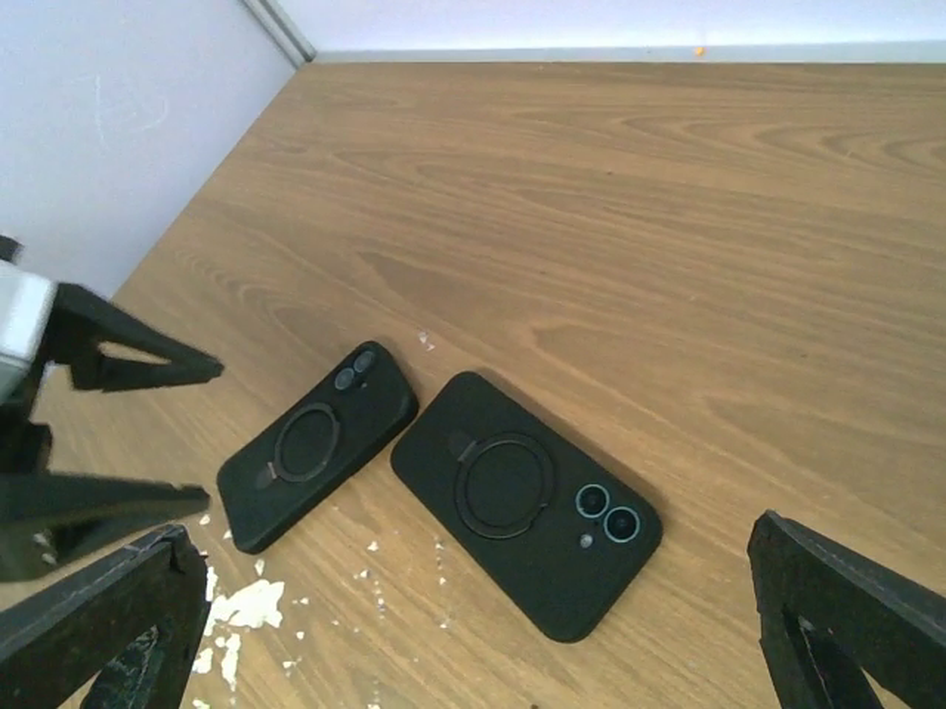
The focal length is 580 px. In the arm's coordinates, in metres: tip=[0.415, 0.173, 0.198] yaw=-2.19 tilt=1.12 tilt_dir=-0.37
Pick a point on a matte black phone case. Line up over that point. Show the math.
Matte black phone case: pixel (563, 584)
Where the gripper would land: (683, 667)
Gap right in the picture ≈ -0.044 m
Gap up in the picture ≈ 0.035 m
Picture right, in the arm's axes = (cos(yaw), sin(yaw)) = (cos(-2.19), sin(-2.19)) = (-0.580, -0.814)
Picture up, in the arm's axes = (-sin(yaw), cos(yaw)) = (0.814, -0.580)
Move = gap right × picture right + gap up × picture up = -0.044 × (-0.580, -0.814) + 0.035 × (0.814, -0.580) = (0.054, 0.016) m
Goal = tip + move = (0.415, 0.173) + (0.054, 0.016) = (0.469, 0.189) m
Distance to move = √(0.054² + 0.016²) = 0.056 m
Lined up before the move (within 0.02 m)? 0.056 ≥ 0.02, so no
